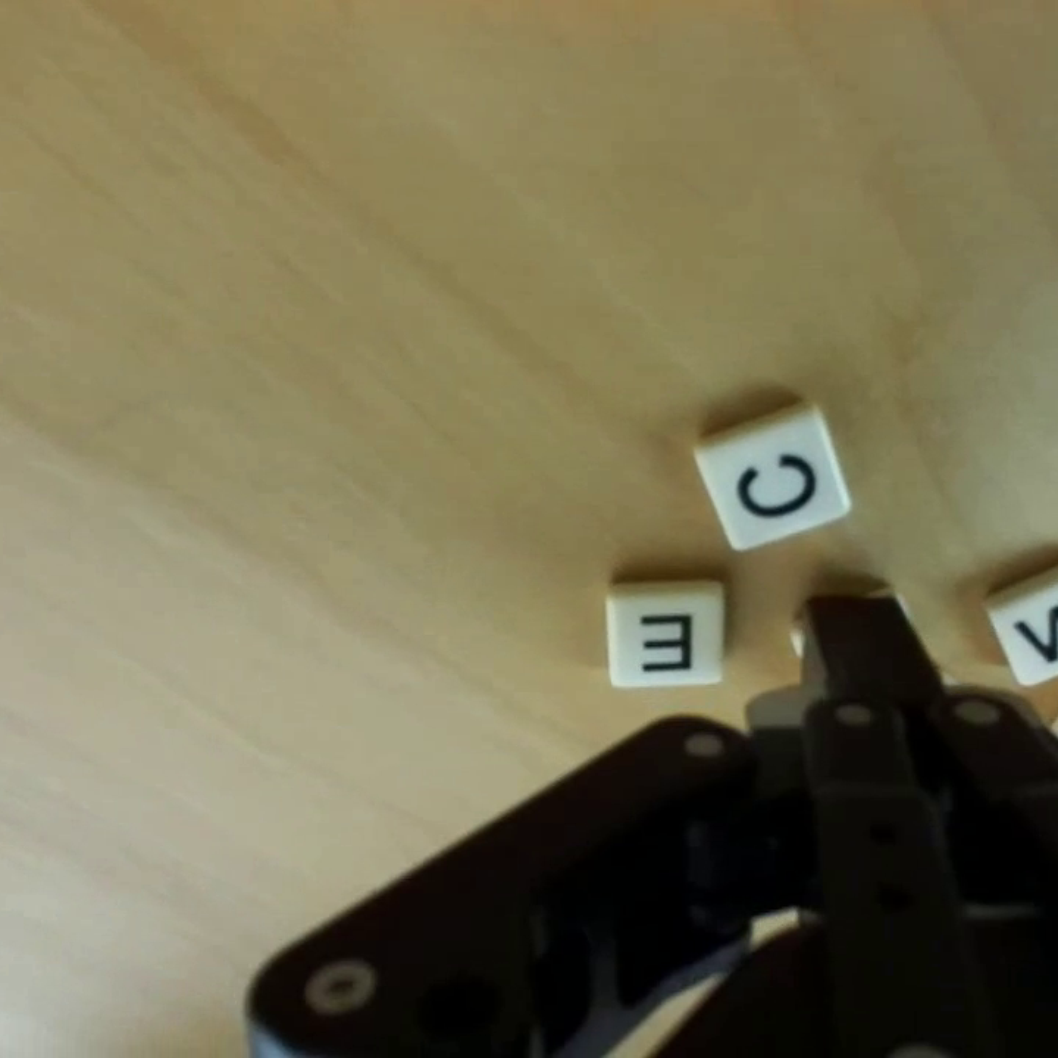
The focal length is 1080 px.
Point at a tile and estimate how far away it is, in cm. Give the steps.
Location: (766, 460)
Endpoints: (711, 500), (836, 456)
Size in pixels = √((836 - 711)² + (500 - 456)²) = 133 px
Actual size ≈ 1.9 cm
Depth = focal length × actual size / size in pixels = 1080 × 1.9 / 133 = 15.4 cm
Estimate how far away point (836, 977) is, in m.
0.077
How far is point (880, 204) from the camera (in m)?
0.138
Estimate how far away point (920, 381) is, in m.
0.152
